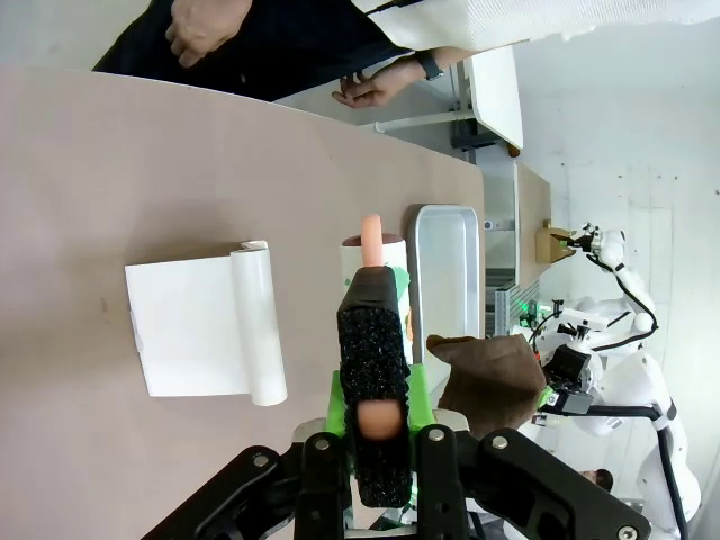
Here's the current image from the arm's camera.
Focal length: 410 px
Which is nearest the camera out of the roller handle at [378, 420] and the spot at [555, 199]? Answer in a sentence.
Pretty sure it's the roller handle at [378, 420].
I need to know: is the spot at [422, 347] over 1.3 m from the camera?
no
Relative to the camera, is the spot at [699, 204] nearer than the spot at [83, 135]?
no
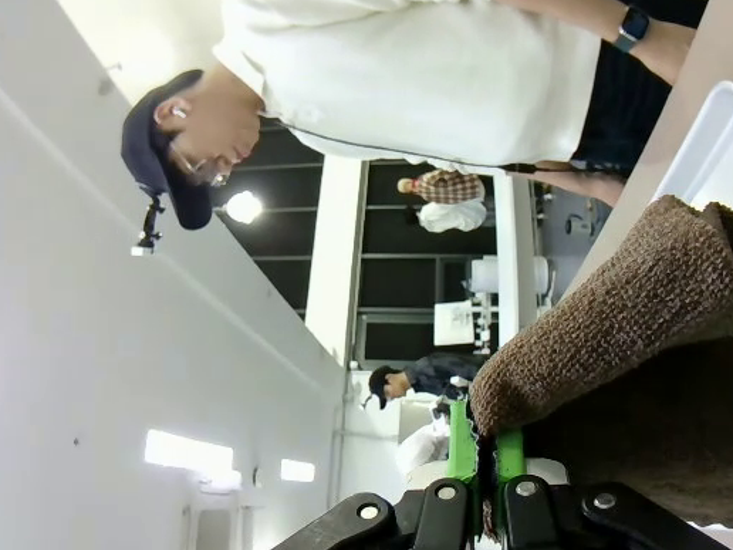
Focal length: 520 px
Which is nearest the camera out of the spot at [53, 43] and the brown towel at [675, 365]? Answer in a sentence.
Pretty sure it's the brown towel at [675, 365].
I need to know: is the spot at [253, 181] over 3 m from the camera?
yes
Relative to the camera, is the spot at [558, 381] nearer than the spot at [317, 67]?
yes
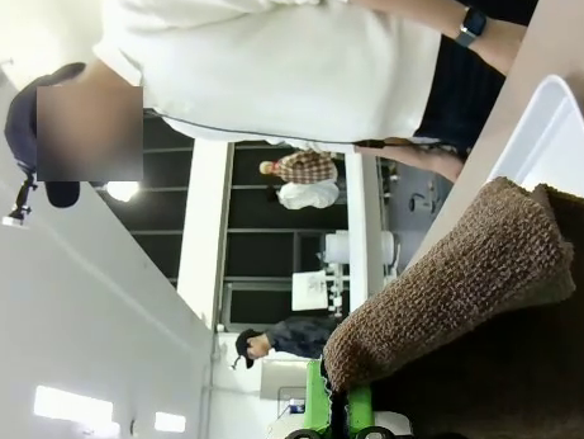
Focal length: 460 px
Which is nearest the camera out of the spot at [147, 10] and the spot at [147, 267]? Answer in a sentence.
Pretty sure it's the spot at [147, 10].
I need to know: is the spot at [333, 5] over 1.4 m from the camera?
no
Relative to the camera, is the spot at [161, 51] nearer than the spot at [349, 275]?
yes
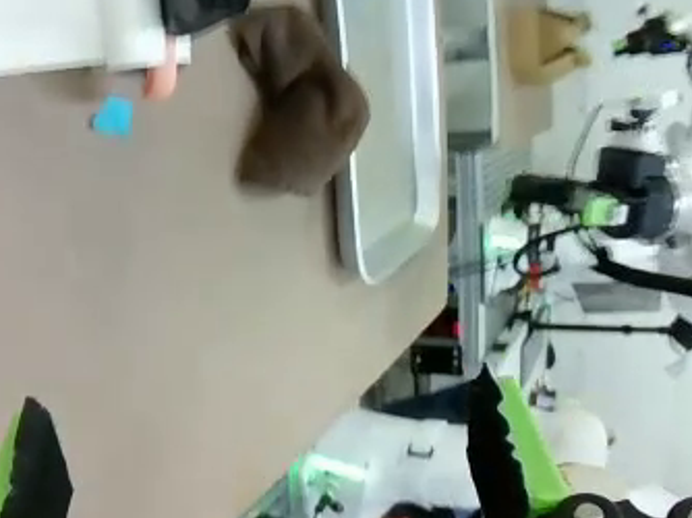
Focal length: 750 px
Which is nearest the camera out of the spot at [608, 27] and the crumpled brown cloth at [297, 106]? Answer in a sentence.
Pretty sure it's the crumpled brown cloth at [297, 106].
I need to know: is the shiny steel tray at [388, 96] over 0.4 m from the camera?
yes
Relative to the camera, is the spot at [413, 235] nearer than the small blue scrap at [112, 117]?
no
